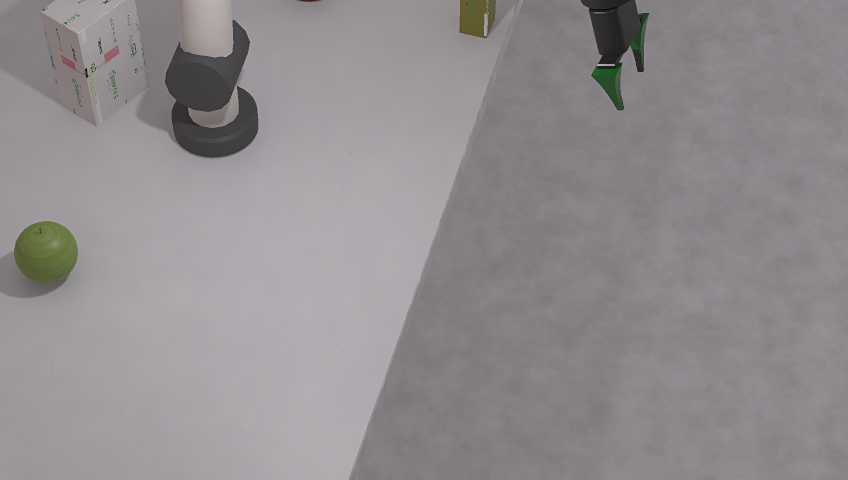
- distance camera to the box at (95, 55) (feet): 7.0
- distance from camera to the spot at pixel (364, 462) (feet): 9.3
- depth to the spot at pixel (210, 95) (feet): 6.9
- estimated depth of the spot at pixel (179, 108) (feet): 7.2
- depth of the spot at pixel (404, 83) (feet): 7.5
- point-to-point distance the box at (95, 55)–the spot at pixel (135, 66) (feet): 0.3
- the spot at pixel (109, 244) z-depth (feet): 6.8
